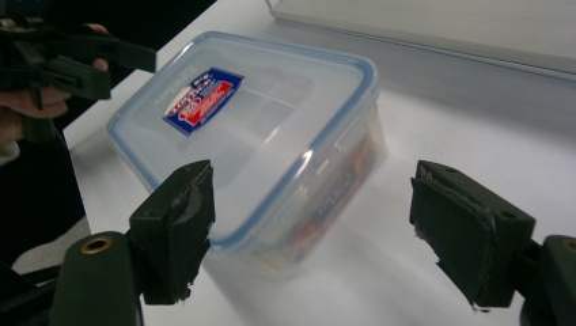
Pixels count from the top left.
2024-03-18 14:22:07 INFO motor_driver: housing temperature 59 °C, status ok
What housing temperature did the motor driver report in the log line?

The motor driver reported a housing temperature of 59 °C.

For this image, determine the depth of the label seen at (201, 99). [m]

0.195 m.

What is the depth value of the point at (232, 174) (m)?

0.148 m.

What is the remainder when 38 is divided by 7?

Three

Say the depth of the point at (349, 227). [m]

0.183 m.

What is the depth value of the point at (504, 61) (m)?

0.200 m.

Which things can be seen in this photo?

A clear lidded container with a red and blue label, a white surface, dark gripper jaws, and part of a hand with another dark device at the left.

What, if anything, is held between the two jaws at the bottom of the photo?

The jaws are open and don't appear to be gripping anything.

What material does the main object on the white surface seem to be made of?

Clear plastic

